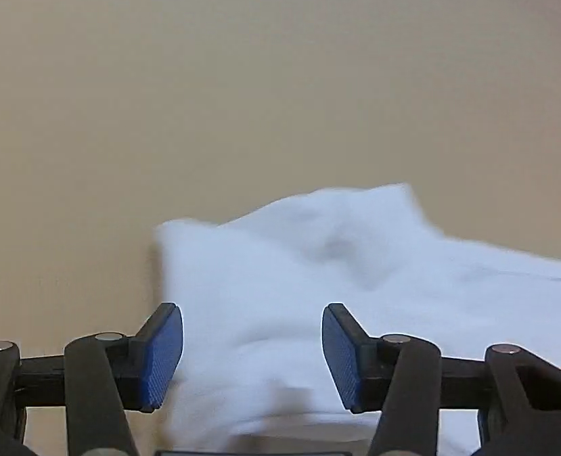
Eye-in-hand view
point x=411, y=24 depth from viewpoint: 59.9 cm
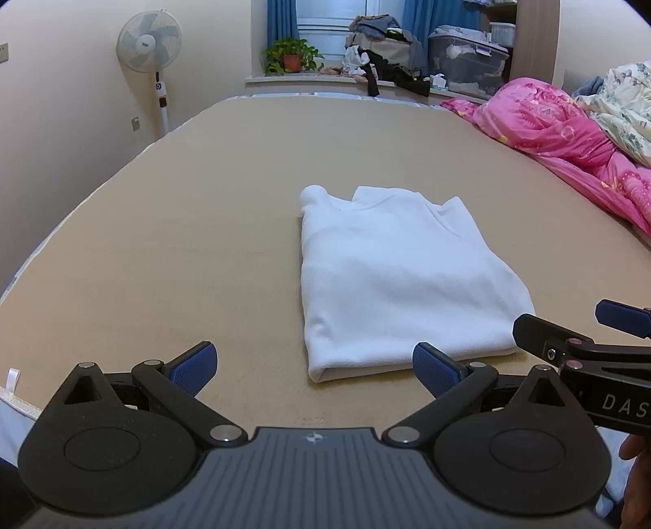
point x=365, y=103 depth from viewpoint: 126.7 cm
